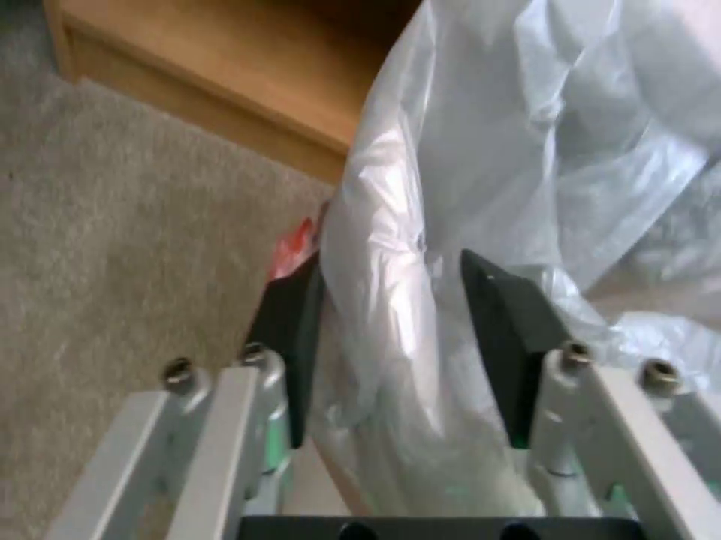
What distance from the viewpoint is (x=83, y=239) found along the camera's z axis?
34.7cm

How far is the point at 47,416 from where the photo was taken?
0.290 m

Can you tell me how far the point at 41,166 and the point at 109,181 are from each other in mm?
56

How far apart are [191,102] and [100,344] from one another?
0.226m

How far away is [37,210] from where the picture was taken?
13.37 inches

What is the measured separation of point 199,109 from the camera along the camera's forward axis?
0.434 metres

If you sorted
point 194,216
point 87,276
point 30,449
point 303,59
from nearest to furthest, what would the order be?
point 30,449 → point 87,276 → point 194,216 → point 303,59

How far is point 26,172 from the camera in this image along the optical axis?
0.347 m

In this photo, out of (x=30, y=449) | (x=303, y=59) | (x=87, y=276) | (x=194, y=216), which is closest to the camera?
(x=30, y=449)

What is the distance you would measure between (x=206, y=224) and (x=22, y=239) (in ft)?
0.508

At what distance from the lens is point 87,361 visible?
0.313m

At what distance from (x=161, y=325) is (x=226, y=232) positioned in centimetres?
10.4

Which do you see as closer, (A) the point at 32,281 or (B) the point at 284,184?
(A) the point at 32,281

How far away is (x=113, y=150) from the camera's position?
0.392 metres

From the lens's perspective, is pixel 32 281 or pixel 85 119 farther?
pixel 85 119

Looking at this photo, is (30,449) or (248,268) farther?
(248,268)

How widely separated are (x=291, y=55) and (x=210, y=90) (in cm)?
11.4

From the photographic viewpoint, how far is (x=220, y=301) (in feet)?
1.247

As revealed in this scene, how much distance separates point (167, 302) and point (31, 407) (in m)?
0.116

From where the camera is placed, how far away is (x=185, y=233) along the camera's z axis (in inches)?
15.44

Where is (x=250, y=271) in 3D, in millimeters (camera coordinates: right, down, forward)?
(-122, 1, 407)

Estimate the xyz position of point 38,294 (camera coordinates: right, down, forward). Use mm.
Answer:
(-280, 16, 317)

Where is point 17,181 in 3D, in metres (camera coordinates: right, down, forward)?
(-0.321, -0.062, 0.341)
